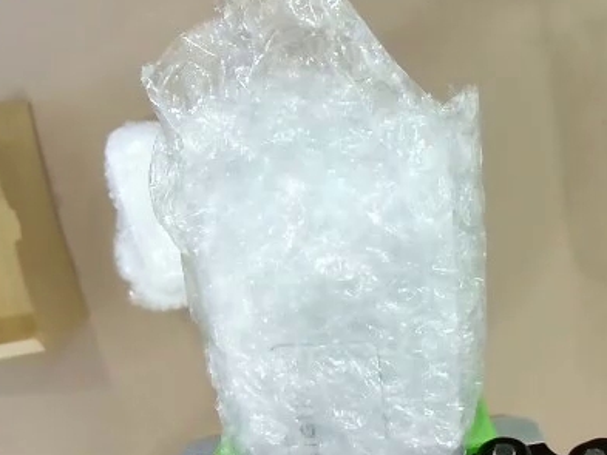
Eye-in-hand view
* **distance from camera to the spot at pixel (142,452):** 60.8 centimetres
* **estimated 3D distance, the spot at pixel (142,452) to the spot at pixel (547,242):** 49.9 centimetres
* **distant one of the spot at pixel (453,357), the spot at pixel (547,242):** the spot at pixel (547,242)
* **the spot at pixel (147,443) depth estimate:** 60.3 centimetres
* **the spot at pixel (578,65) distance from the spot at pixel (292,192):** 42.5 centimetres
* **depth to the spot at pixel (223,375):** 11.3 centimetres
